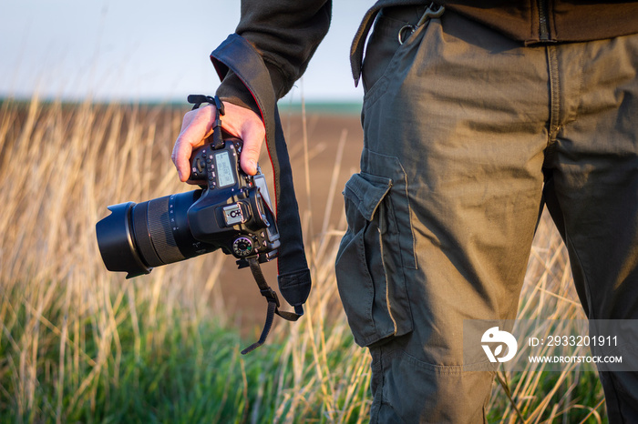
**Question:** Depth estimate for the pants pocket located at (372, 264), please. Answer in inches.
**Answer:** roughly 29.0 in

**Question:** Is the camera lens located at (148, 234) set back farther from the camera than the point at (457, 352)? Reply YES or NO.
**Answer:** YES

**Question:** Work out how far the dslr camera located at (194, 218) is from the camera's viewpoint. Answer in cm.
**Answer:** roughly 80.4 cm

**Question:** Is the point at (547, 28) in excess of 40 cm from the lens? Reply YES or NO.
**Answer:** YES

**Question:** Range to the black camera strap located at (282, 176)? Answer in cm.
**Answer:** roughly 83.8 cm

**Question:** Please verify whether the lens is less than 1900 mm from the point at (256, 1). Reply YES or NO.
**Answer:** YES

